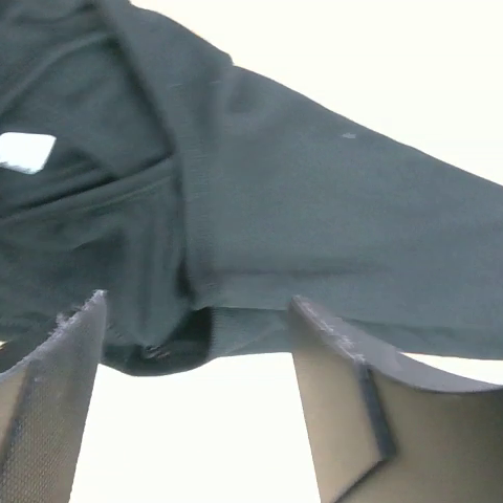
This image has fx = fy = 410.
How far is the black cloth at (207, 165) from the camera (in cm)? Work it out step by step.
Physical size ≈ 15.7 cm
Edge pixels: (207, 43), (207, 359)
Size in the image = 359 − 43 = 316 px
Distance from the camera = focal length × physical size / size in the image = 410 × 15.7 / 316 = 20.4 cm
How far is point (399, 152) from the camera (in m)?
0.279
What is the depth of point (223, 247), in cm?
22.3
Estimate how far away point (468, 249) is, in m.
0.325
